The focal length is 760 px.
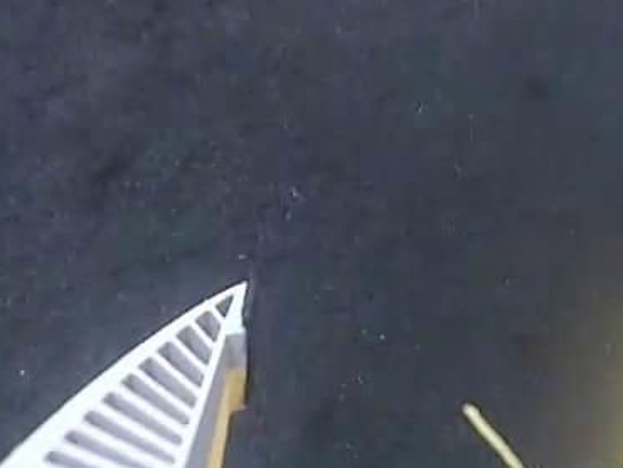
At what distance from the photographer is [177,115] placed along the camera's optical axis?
219 mm

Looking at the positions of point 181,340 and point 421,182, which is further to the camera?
point 421,182

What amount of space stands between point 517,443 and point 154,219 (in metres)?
0.11

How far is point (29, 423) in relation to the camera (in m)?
0.17

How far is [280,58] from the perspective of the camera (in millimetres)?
240

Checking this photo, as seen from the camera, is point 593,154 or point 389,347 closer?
point 389,347

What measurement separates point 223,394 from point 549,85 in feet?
0.65

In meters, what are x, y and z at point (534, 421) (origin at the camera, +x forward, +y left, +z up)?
(0.202, -0.059, -0.049)

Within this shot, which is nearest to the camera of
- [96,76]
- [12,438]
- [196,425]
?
[196,425]

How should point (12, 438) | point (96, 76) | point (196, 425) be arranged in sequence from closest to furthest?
1. point (196, 425)
2. point (12, 438)
3. point (96, 76)

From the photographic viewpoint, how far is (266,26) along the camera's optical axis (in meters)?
0.24

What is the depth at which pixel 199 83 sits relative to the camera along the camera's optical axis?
0.23 metres

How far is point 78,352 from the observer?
181 millimetres

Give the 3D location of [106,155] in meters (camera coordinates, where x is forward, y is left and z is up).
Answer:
(0.208, 0.055, 0.021)

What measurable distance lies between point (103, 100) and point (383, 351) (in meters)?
0.10

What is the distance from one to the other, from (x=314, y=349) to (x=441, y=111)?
0.10 metres

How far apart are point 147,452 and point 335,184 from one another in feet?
0.44

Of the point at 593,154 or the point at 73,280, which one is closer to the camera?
the point at 73,280

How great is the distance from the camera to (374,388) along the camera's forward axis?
0.642ft

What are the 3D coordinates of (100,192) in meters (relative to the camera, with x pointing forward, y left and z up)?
(0.202, 0.055, 0.011)

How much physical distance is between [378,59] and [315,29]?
0.075ft

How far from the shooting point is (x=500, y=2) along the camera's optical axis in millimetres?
283

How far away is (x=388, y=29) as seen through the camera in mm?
259
